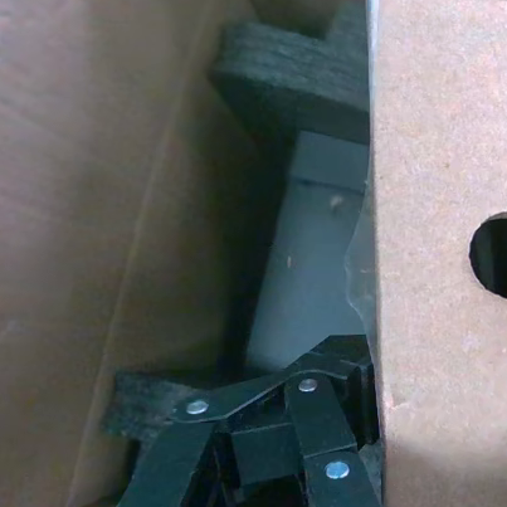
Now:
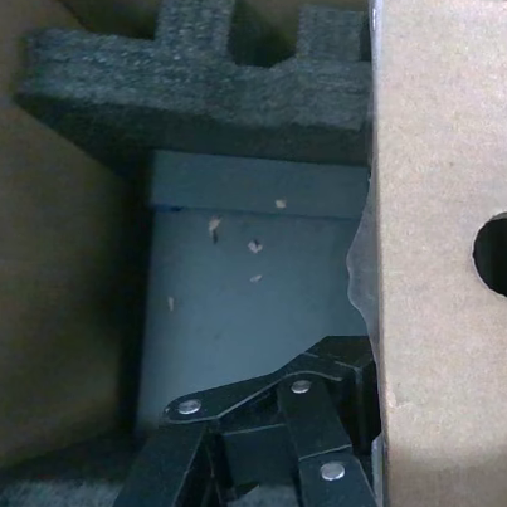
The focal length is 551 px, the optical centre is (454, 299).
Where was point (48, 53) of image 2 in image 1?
[243, 41]
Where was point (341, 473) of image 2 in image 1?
on the gripper
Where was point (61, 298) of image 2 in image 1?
[207, 242]
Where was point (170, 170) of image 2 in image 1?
[309, 149]
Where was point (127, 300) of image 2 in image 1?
[253, 254]
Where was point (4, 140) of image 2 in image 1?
[196, 106]
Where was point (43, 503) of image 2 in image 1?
[175, 402]
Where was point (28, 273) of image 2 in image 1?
[190, 216]
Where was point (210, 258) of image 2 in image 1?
[328, 229]
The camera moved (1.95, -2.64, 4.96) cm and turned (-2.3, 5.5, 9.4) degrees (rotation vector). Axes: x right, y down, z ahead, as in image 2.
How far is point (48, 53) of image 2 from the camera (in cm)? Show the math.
In image 1: (243, 41)
Lens distortion: too large to triangulate
Depth by eye: about 31.7 cm
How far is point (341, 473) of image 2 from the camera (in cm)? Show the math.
In image 1: it moves with the camera, so can't triangulate
Depth by eye: about 8.9 cm
